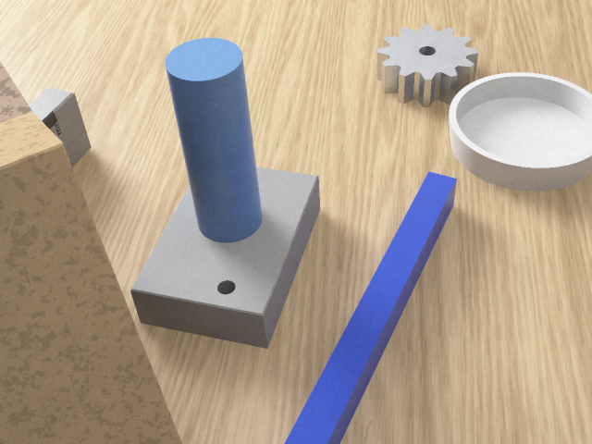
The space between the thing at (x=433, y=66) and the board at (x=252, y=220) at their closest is 0.08 m.
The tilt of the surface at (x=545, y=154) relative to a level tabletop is 0 deg.
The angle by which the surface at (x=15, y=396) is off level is 72 deg.
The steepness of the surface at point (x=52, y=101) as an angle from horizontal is 0 deg.
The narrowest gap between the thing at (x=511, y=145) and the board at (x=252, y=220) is 0.06 m.
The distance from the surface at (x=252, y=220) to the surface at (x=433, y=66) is 0.13 m.
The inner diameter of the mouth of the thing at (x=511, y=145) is 0.06 m.
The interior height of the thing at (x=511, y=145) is 0.01 m.
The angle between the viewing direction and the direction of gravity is 45 deg.
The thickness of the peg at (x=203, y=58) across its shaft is 0.02 m.
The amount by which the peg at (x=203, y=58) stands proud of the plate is 0.07 m.
